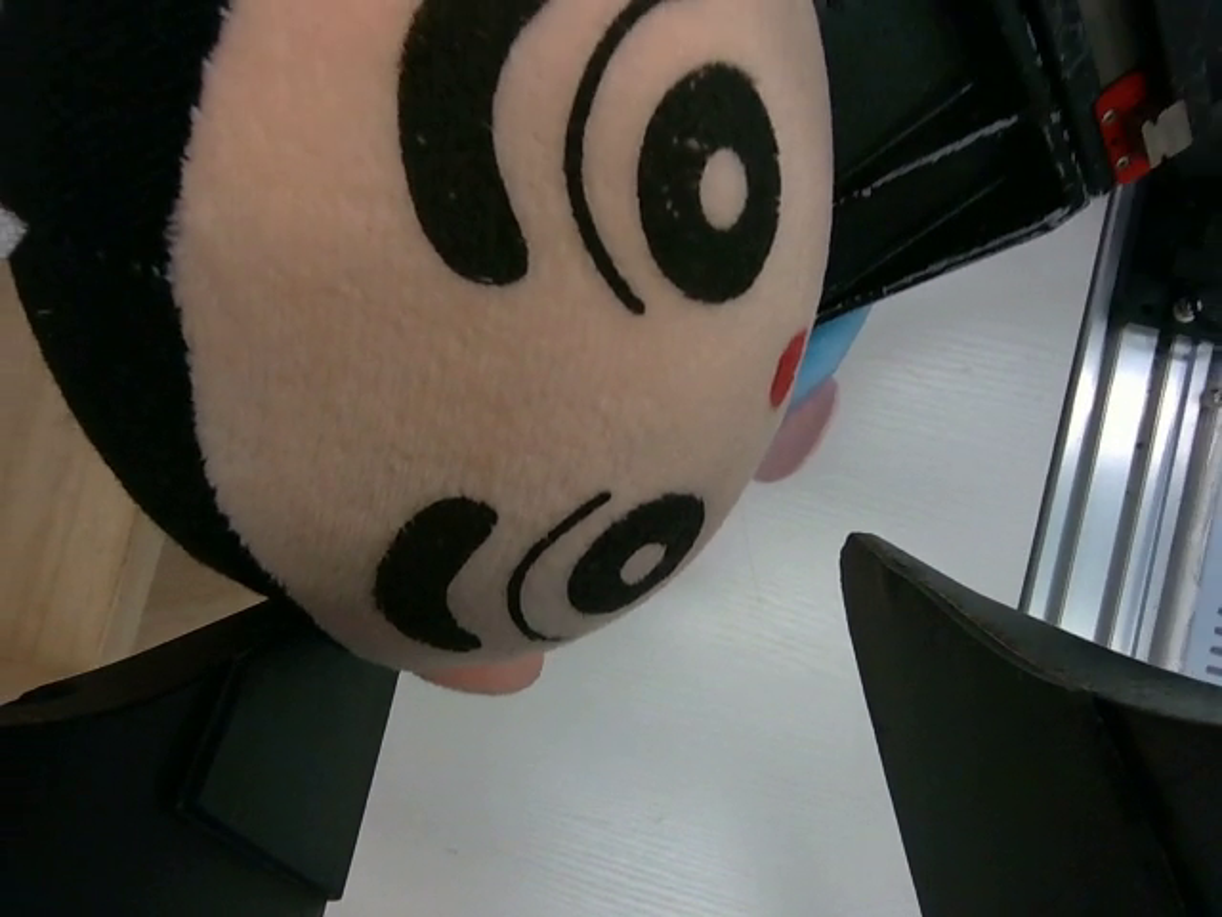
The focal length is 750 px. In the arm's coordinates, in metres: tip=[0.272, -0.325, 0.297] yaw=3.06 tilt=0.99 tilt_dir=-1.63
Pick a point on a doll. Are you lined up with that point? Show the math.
Doll: at (417, 297)
Going straight down, the gripper lands at: (625, 555)
Gap right in the picture ≈ -0.014 m
Gap up in the picture ≈ 0.023 m
Picture right, in the arm's axes = (cos(yaw), sin(yaw)) = (cos(3.06), sin(3.06)) = (-0.997, 0.082)
Picture up, in the arm's axes = (-sin(yaw), cos(yaw)) = (-0.082, -0.997)
Move = gap right × picture right + gap up × picture up = -0.014 × (-0.997, 0.082) + 0.023 × (-0.082, -0.997) = (0.012, -0.024) m
New position = tip + move = (0.272, -0.325) + (0.012, -0.024) = (0.284, -0.349) m
Length of the move = √(0.012² + (-0.024)²) = 0.027 m
Lined up (within 0.02 m)? 0.027 ≥ 0.02, so no
